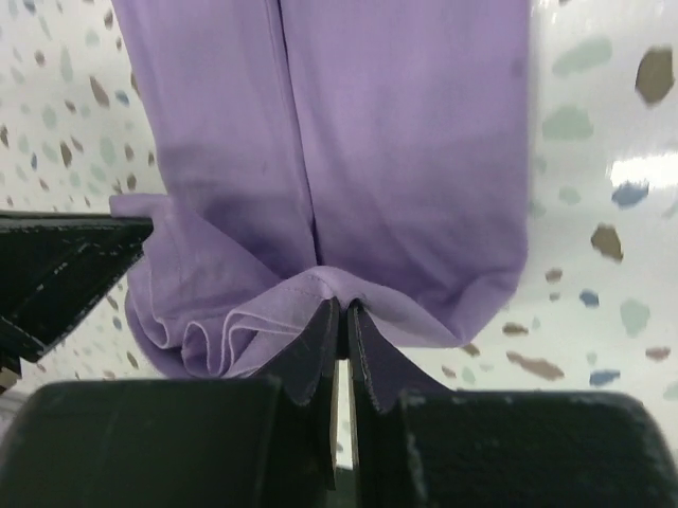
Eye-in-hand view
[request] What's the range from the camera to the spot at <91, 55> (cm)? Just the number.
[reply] 26.9
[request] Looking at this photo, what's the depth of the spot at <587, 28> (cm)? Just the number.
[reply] 16.1
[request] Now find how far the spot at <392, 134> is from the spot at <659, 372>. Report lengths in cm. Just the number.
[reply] 18.0
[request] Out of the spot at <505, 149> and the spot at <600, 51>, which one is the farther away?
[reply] spot at <505, 149>
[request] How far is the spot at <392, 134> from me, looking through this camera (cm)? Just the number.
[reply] 20.8
